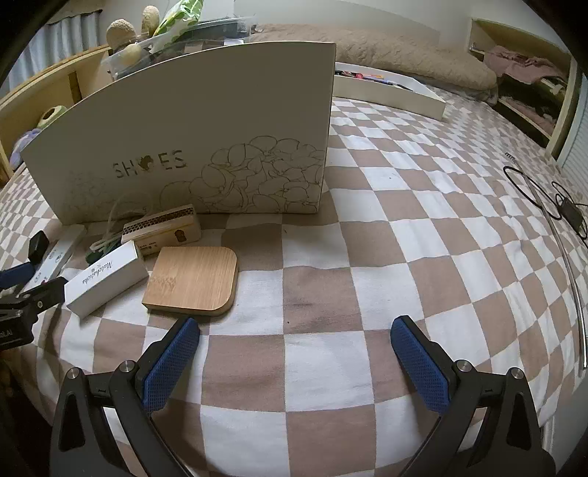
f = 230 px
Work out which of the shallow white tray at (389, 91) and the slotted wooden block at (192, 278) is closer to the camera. The slotted wooden block.
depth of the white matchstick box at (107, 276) 9.9 centimetres.
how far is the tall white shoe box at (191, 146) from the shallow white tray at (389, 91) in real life 43.8 centimetres.
